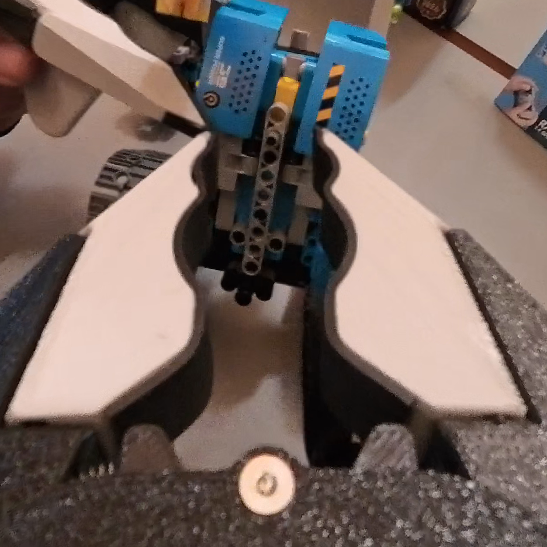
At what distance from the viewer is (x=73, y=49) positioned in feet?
0.478

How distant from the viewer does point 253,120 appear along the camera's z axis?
0.529 feet

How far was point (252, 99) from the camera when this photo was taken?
0.156 m

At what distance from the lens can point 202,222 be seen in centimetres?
10.2

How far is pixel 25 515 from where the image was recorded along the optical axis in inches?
2.16

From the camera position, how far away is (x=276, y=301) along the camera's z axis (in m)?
0.279

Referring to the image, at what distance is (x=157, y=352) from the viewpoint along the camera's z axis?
0.074 metres
